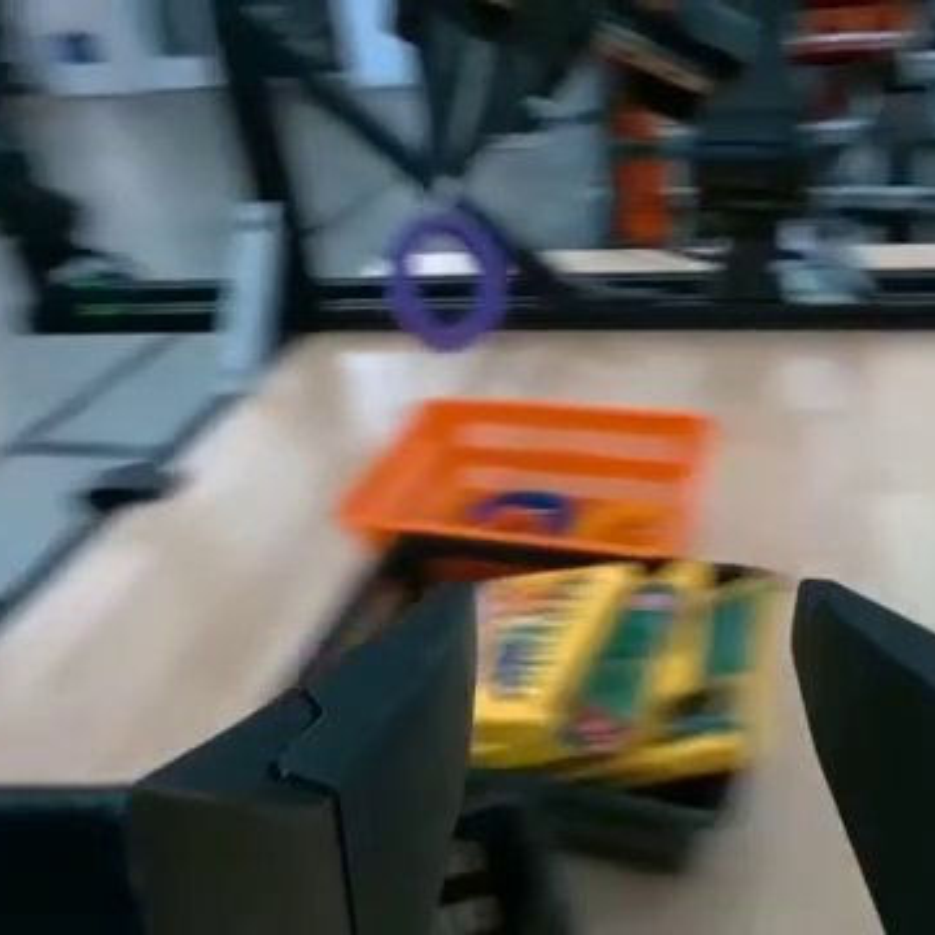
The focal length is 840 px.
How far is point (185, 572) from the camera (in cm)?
43.9
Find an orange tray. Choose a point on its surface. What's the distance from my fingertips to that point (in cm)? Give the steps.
Where the fingertips would meet: pixel (634, 616), depth ≈ 10.9 cm
Orange tray: pixel (614, 458), depth ≈ 43.0 cm
Forward = object depth - fingertip depth = 43.0 - 10.9 = 32.1 cm
Right of the fingertips ≈ 2.1 cm
Down from the fingertips ≈ -2.6 cm
Distance = √(forward² + right² + down²) = √(32.1² + 2.1² + (-2.6)²) = 32.3 cm
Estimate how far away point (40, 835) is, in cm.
3.5
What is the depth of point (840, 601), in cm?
9.6
